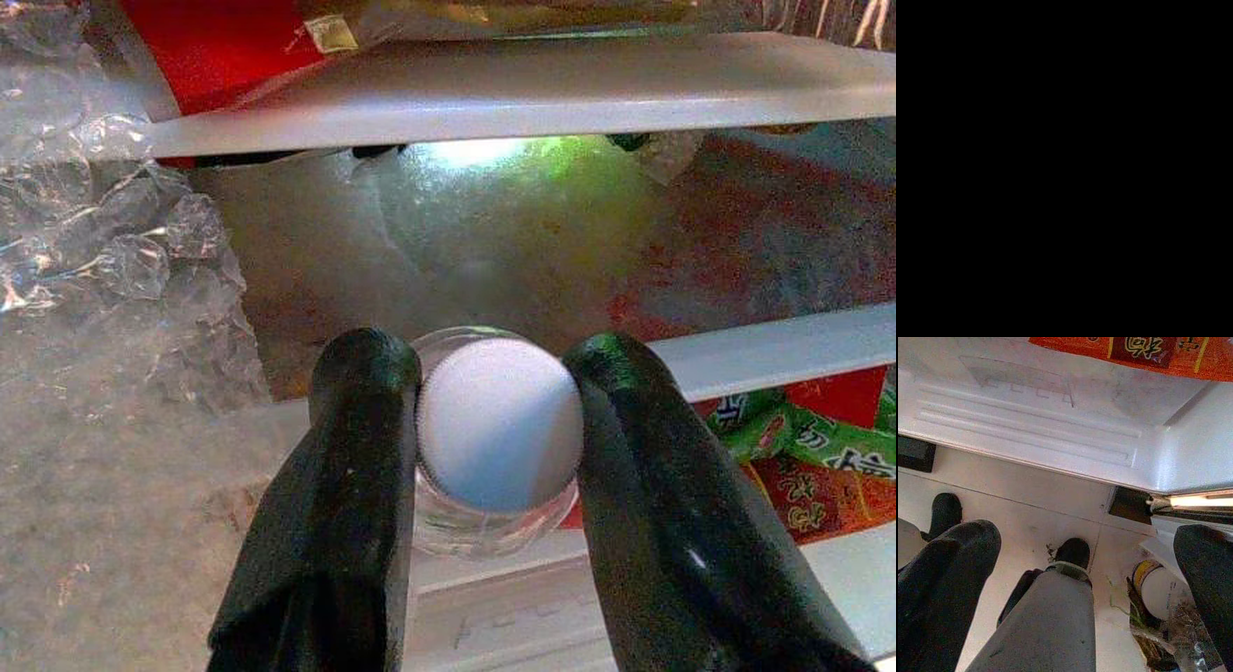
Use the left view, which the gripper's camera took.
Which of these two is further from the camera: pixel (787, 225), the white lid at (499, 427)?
Pixel (787, 225).

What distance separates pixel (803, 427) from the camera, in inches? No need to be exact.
17 inches.

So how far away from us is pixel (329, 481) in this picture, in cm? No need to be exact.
6 centimetres.

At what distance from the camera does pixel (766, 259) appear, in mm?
410 millimetres.

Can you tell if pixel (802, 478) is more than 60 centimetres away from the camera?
Nope.

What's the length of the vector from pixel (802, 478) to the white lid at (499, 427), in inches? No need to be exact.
19 inches.

